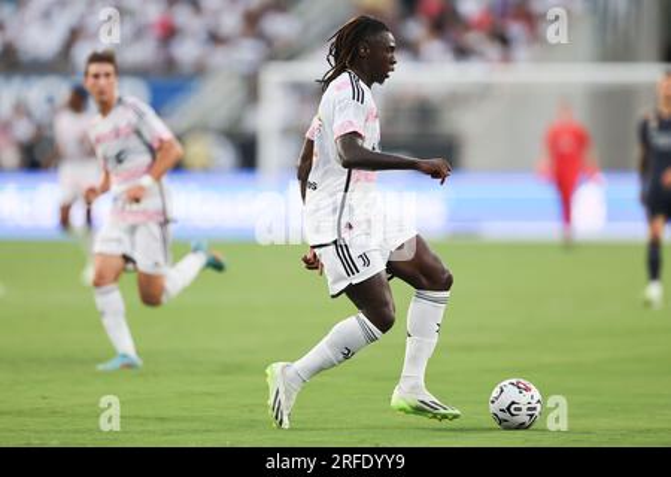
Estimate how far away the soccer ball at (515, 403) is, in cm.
960.9
